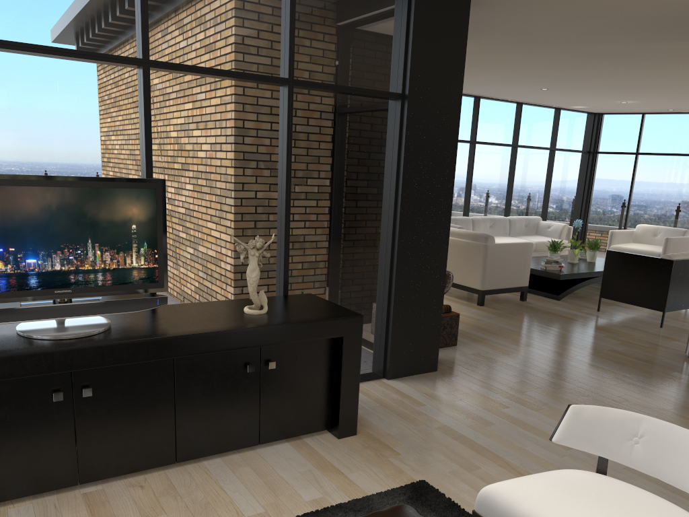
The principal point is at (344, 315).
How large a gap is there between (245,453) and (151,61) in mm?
2158

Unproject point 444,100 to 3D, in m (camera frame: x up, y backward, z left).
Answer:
(1.51, -4.17, -0.70)

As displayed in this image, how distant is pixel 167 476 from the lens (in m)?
2.98

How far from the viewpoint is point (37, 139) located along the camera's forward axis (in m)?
3.00

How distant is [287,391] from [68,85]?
76.8 inches

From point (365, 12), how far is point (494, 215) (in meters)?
7.00

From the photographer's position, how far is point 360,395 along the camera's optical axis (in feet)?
13.7

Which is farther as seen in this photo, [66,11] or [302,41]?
[302,41]

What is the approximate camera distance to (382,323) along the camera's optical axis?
4451mm

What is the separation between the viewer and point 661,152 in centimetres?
1063

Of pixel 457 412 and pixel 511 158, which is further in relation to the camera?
pixel 511 158

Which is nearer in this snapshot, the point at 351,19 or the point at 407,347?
the point at 351,19

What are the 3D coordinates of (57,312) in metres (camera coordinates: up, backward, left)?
(0.02, -2.79, 1.35)

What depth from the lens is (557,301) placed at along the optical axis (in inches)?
301

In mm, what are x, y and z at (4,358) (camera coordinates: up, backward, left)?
(-176, -2435, 1394)

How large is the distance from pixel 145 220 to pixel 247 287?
1010 millimetres

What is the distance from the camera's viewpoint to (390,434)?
3576mm

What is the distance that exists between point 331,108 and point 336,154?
29cm

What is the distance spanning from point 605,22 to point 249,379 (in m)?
3.94

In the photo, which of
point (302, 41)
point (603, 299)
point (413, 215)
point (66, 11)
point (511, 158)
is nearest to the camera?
point (66, 11)

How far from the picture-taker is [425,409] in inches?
157

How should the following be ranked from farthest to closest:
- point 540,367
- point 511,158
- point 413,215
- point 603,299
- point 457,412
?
1. point 511,158
2. point 603,299
3. point 540,367
4. point 413,215
5. point 457,412

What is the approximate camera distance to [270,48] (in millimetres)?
3527
